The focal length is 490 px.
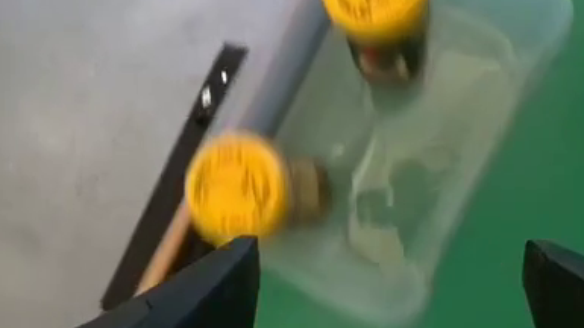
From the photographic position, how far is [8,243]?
139.9 centimetres

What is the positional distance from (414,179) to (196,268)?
0.247 m

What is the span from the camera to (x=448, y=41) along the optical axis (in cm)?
31.4

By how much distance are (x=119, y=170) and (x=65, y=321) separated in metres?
0.424

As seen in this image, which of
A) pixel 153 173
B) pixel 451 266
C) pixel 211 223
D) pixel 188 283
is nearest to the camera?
pixel 188 283

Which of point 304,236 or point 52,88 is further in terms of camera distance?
point 52,88

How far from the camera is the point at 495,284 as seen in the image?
0.983 feet

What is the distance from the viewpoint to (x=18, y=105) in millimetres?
1415

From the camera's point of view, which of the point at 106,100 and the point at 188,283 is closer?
the point at 188,283

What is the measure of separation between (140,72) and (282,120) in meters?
1.074

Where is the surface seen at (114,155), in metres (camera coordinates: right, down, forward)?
(-0.459, -0.021, 1.325)

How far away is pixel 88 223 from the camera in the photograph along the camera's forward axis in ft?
4.377

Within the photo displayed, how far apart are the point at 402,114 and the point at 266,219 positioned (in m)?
0.141

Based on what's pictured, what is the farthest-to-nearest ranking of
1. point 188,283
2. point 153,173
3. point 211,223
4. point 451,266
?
point 153,173 → point 451,266 → point 211,223 → point 188,283

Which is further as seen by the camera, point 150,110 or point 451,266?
point 150,110

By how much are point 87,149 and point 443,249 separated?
4.010 ft

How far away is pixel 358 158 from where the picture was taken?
32.6 centimetres

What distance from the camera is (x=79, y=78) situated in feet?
4.487

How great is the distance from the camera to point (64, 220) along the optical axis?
4.444ft

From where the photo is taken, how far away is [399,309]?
31.4cm

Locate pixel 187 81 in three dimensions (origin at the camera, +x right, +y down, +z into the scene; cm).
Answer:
(-26.3, -21.0, 128.3)

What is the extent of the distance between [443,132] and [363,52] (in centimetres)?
9.3

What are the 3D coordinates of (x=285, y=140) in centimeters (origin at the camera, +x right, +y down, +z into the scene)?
(-0.3, -1.6, 33.9)
